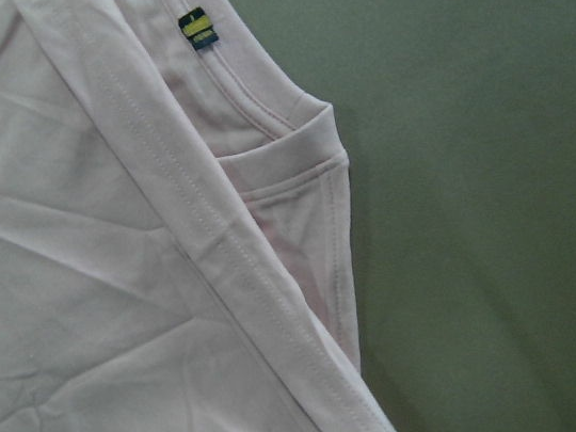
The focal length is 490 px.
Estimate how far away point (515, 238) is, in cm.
19.4
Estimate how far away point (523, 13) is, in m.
0.194
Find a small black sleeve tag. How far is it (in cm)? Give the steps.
Location: (195, 27)
Opposite edges: (188, 13), (207, 44)
Apparent span = √((207 − 188)² + (44 − 13)²) = 36 px
Actual span ≈ 1.5 cm
Depth = focal length × actual span ÷ apparent span = 490 × 1.5 ÷ 36 = 20.4 cm
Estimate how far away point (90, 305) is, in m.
0.211
